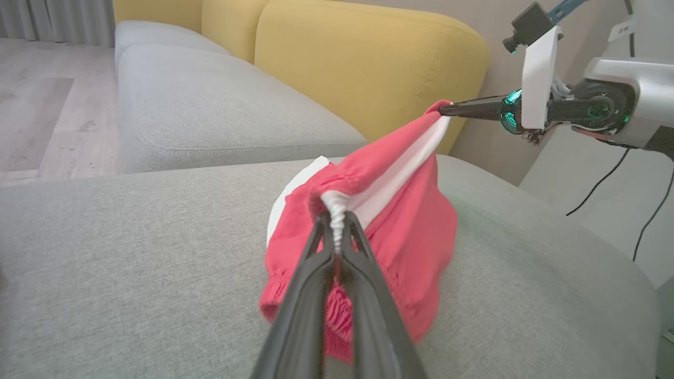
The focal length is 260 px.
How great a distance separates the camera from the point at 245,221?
9.96 inches

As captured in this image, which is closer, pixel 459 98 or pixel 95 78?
pixel 459 98

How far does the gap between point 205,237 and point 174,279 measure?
4.8 cm

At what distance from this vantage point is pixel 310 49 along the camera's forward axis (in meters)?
0.98

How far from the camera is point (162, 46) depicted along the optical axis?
42.23 inches

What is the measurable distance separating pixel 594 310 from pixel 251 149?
1.890 feet

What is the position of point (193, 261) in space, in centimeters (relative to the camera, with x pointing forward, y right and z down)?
(20.1, -11.4, 4.8)

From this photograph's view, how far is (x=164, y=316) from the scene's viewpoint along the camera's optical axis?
161 millimetres

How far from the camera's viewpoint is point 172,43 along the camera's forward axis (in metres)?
1.21

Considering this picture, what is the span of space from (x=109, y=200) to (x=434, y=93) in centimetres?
70.6

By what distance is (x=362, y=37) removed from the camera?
30.40 inches

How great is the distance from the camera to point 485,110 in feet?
0.99

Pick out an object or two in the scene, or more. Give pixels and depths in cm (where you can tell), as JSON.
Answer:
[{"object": "yellow backrest", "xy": [369, 69], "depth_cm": 76.2}, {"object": "garment", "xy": [389, 210]}]

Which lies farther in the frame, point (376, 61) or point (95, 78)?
point (95, 78)

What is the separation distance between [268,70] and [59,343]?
1379 millimetres

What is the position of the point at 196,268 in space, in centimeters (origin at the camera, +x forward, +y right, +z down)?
(19.6, -10.9, 5.2)

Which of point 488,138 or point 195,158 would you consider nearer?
point 195,158

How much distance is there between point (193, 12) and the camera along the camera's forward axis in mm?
2065
